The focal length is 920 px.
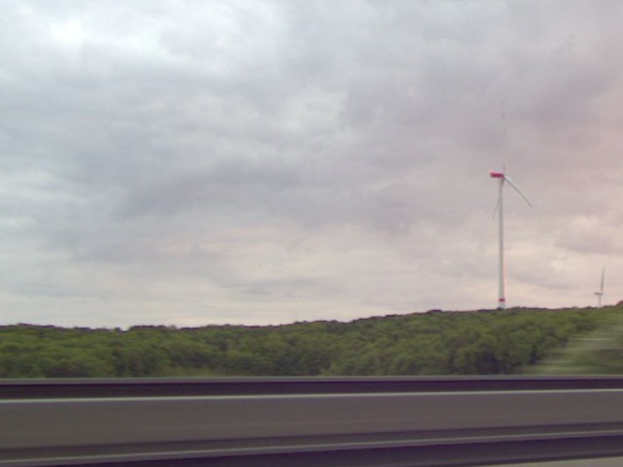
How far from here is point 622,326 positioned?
96.9 ft

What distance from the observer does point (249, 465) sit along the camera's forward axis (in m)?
6.18

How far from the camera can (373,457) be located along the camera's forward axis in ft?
20.9

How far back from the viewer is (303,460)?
20.7 ft

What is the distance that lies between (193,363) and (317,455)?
1766cm

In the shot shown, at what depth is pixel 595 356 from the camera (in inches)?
1117

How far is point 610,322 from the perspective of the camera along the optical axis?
1169 inches

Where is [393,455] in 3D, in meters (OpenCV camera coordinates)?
(0.61, 1.57, 6.66)

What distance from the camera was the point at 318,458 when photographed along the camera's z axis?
6365mm

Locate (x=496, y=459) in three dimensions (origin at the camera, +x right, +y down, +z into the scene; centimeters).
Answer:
(144, 167, 690)

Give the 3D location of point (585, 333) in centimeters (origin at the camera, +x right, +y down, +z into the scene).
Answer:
(898, 314, 2932)

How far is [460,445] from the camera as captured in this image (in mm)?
6872

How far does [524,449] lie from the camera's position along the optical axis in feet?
22.7
